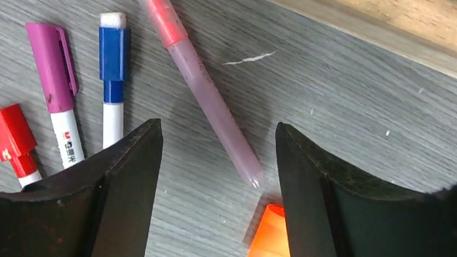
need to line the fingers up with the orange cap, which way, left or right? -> right
